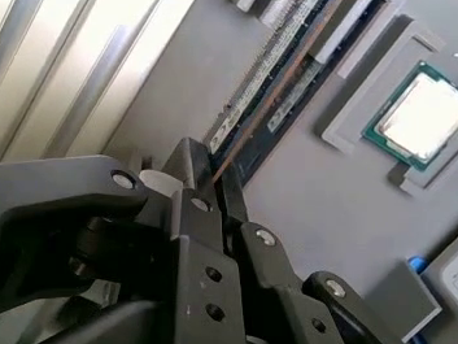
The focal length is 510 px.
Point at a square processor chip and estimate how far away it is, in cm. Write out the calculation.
Pixel: (423, 113)
Endpoints: (391, 153), (450, 85)
Apparent span = √((450 − 391)² + (153 − 85)²) = 90 px
True span ≈ 3.6 cm
Depth = focal length × true span / apparent span = 510 × 3.6 / 90 = 20.4 cm
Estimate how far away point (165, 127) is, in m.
0.228
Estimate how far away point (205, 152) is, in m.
0.152
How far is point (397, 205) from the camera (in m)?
0.250
